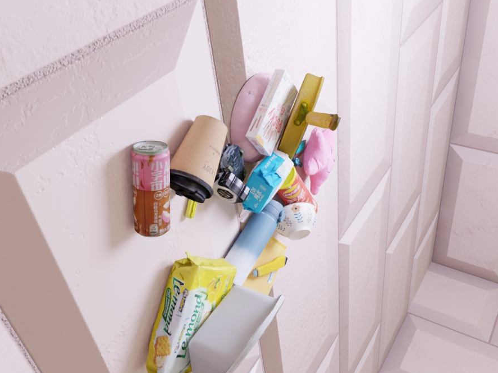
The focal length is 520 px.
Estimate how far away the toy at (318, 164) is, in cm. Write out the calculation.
Opposite edges: (319, 127), (316, 194)
Actual size across the line of sight ≈ 17.2 cm
Size in the image = √((319 − 316)² + (194 − 127)²) = 67 px
Depth = focal length × actual size / size in the image = 520 × 17.2 / 67 = 133.5 cm
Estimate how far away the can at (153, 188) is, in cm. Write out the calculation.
Opposite edges: (150, 140), (151, 237)
Actual size across the line of sight ≈ 15.2 cm
Size in the image = √((151 − 150)² + (237 − 140)²) = 97 px
Depth = focal length × actual size / size in the image = 520 × 15.2 / 97 = 81.5 cm
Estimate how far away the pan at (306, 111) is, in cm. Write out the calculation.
Opposite edges: (322, 77), (291, 159)
Actual size across the line of sight ≈ 17.7 cm
Size in the image = √((322 − 291)² + (159 − 77)²) = 88 px
Depth = focal length × actual size / size in the image = 520 × 17.7 / 88 = 104.6 cm
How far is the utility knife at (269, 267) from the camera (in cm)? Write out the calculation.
Opposite edges: (252, 275), (287, 258)
Actual size across the line of sight ≈ 9.7 cm
Size in the image = √((287 − 252)² + (275 − 258)²) = 39 px
Depth = focal length × actual size / size in the image = 520 × 9.7 / 39 = 129.3 cm
